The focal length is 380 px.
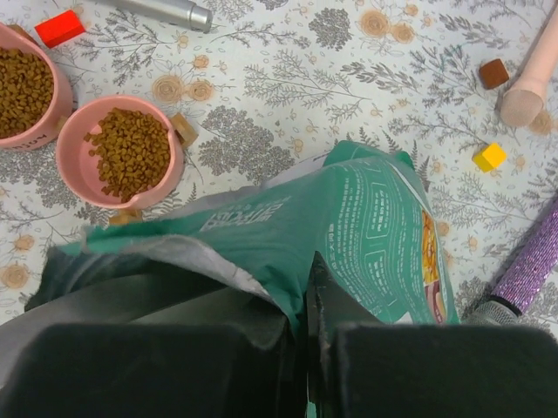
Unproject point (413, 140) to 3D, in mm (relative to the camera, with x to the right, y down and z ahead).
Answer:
(177, -90, 483)

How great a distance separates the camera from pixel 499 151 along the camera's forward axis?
0.456m

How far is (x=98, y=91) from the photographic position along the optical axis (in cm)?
48.9

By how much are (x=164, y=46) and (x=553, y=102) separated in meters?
0.531

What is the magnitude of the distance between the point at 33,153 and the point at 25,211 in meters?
0.070

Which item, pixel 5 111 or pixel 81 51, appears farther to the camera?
pixel 81 51

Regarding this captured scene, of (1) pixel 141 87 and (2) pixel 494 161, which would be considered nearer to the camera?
(2) pixel 494 161

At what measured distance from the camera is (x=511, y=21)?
51.1 centimetres

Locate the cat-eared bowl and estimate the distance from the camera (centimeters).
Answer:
(57, 99), 43.2 centimeters

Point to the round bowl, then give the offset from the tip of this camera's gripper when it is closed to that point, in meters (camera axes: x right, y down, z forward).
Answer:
(74, 170), offset (-0.237, -0.063, 0.286)

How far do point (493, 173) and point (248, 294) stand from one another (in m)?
0.486

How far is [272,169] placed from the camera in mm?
476

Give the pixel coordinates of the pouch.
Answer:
(353, 219)

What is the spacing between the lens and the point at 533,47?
1.656ft

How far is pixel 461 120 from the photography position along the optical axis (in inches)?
19.22

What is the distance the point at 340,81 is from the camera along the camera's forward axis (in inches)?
19.45

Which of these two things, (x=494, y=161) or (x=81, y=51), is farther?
(x=81, y=51)

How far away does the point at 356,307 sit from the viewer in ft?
0.285

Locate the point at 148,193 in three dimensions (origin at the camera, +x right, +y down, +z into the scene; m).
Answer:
(-0.134, -0.016, 0.401)

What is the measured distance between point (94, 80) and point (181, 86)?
10.8 centimetres
